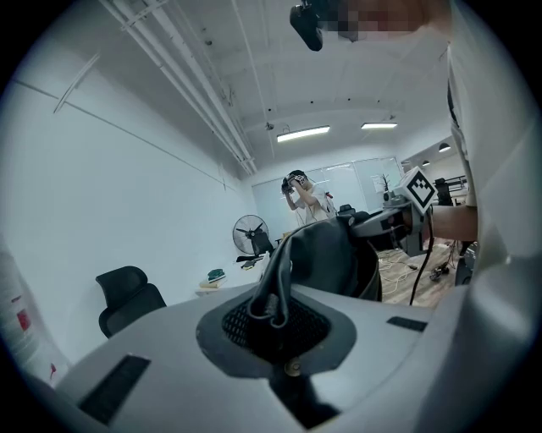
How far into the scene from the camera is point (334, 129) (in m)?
3.458

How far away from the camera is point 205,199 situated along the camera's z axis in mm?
1712

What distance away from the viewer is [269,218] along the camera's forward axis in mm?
3819

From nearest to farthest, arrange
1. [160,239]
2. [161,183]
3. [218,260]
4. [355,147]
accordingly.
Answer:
1. [160,239]
2. [161,183]
3. [218,260]
4. [355,147]

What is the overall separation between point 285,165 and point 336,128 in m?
2.160

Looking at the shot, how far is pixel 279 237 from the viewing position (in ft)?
12.412

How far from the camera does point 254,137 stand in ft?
10.593

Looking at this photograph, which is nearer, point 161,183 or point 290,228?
point 161,183

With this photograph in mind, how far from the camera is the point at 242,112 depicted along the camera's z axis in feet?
8.254

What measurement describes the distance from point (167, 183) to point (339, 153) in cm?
449.2

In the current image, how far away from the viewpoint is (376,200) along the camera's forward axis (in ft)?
11.421

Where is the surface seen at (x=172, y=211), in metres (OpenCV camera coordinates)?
(-0.939, -0.052, 1.045)

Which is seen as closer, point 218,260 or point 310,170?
point 218,260

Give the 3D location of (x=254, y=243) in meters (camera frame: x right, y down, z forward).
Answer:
(-0.332, 0.529, 2.557)

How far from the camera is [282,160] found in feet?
12.371

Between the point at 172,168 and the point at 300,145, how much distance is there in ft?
12.178

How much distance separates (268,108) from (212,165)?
201.3 centimetres
